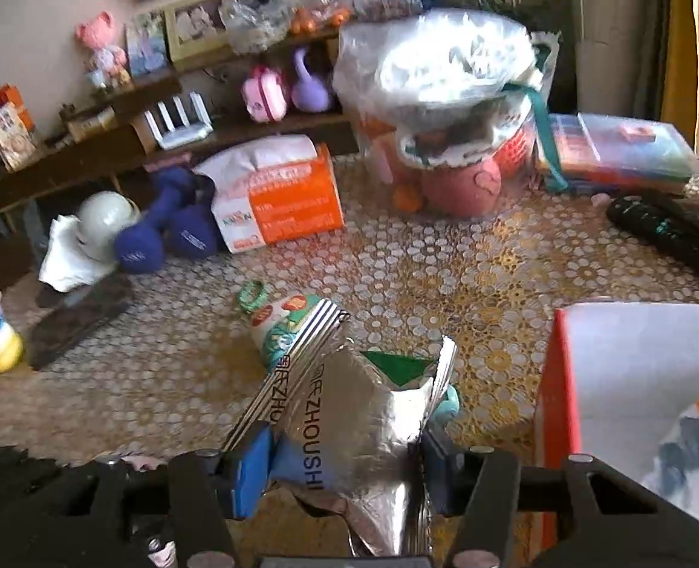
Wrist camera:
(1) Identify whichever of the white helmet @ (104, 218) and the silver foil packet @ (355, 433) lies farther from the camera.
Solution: My answer is the white helmet.
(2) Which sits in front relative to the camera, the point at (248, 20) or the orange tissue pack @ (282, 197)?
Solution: I'd say the orange tissue pack @ (282, 197).
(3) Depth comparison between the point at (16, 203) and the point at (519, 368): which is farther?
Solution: The point at (16, 203), it's more distant.
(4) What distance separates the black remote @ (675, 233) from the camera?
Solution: Roughly 0.366 m from the viewpoint.
